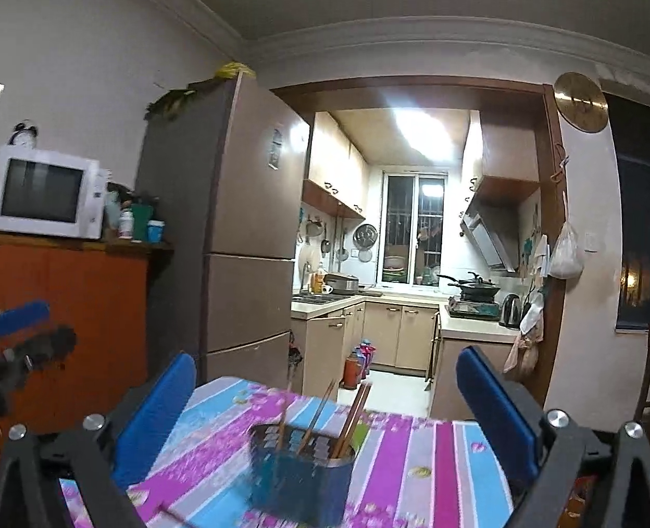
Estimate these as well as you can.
Operator: Along the viewing direction, how far away is the tall fridge located at (241, 243), in centimeters?
Robot: 115.2
Operator: What is the depth value of the point at (215, 41), in centimeters?
Robot: 154.5
Operator: Say the depth of the point at (194, 474). In centimeters, please.
Robot: 42.6
Operator: Estimate the distance from the camera to the point at (519, 401). In centimeters, please.
Robot: 8.0
Operator: What's nearer the camera in this picture, the point at (96, 316) or the striped tablecloth located at (429, 467)?
Robot: striped tablecloth located at (429, 467)
Operator: What's the z-distance of the metal utensil holder located at (301, 473) from the camera, in centimeters?
Robot: 34.0
Operator: How far off is the point at (385, 340) from whoever took this picture, in centimeters?
Robot: 320.4
Operator: Could you estimate how far the kitchen doorway located at (408, 337) is from the camera, in centimeters?
Robot: 310.5
